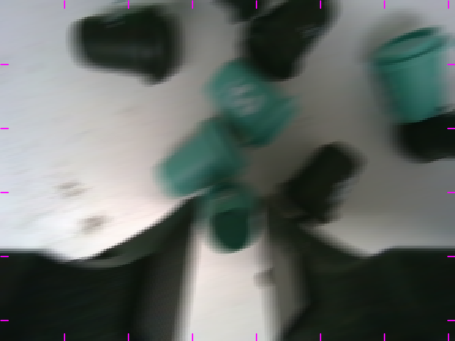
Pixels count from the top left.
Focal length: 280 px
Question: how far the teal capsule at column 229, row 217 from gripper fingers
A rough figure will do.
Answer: The teal capsule at column 229, row 217 is 1 centimeter away.

